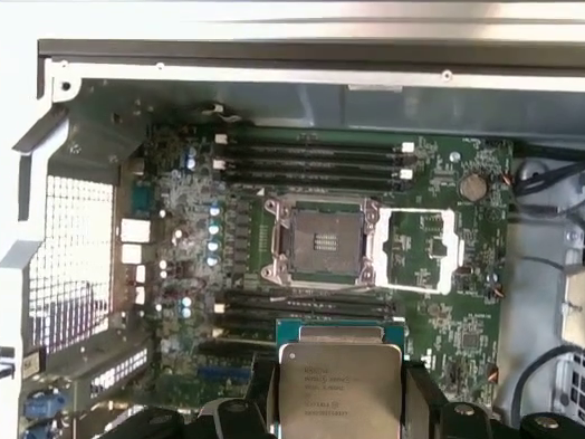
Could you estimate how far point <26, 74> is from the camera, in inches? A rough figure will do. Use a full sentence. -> The depth of point <26, 74> is 9in.
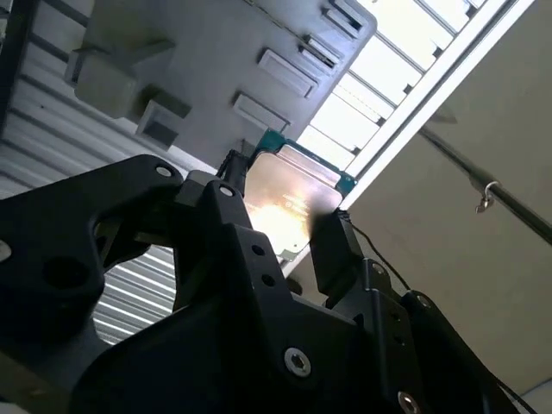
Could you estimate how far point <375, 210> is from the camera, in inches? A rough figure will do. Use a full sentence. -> The depth of point <375, 210> is 55in.
